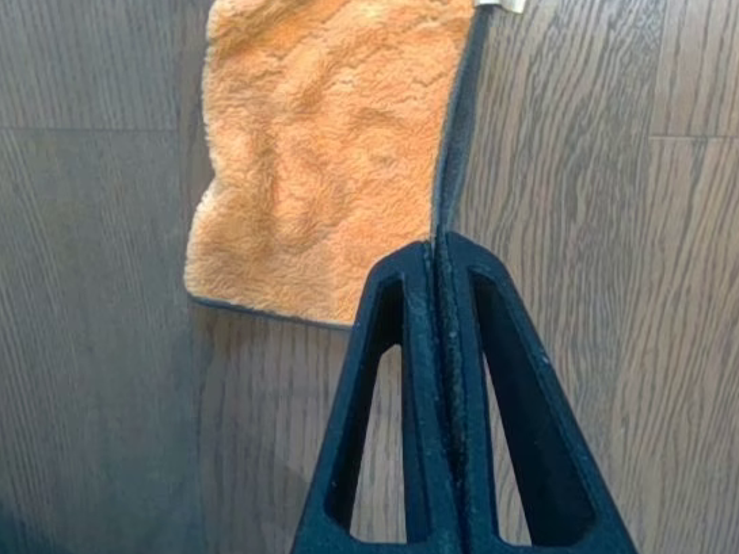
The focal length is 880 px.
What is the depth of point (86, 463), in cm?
55.1
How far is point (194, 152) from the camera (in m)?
0.48
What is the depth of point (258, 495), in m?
0.56
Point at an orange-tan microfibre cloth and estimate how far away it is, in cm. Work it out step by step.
Position in the image: (345, 15)
Opposite edges: (206, 63), (472, 117)
Apparent span = sqrt((472 - 206)^2 + (117 - 63)^2) = 271 px
Real span: about 14.1 cm
Distance from the camera = focal length * real span / apparent span = 880 * 14.1 / 271 = 45.8 cm
